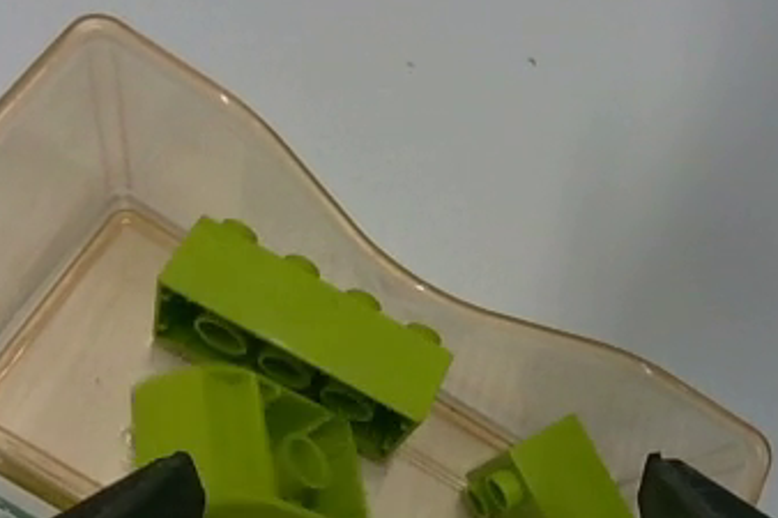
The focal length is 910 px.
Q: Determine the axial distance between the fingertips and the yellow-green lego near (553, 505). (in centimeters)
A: 2.3 centimetres
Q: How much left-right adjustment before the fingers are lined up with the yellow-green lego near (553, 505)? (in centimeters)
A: 2.8 centimetres right
